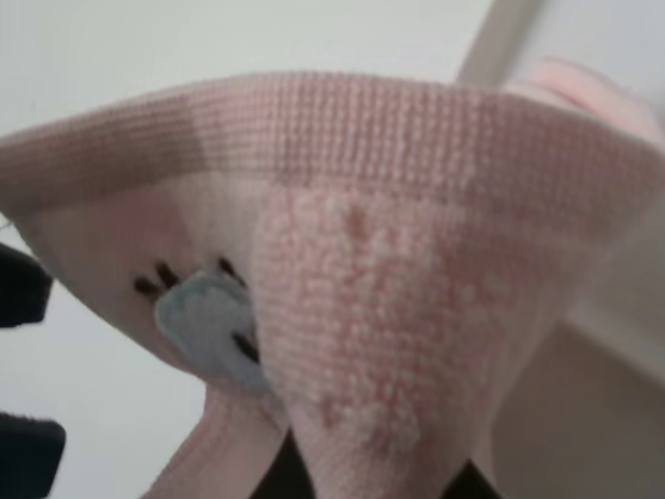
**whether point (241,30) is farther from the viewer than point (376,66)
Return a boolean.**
true

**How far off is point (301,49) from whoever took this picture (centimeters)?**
It's 27.6cm away.

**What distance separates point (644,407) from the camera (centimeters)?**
Looks like 19.3cm.

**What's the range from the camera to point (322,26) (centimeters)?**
The depth is 27.0cm.

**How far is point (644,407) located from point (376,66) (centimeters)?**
Looks like 13.9cm.

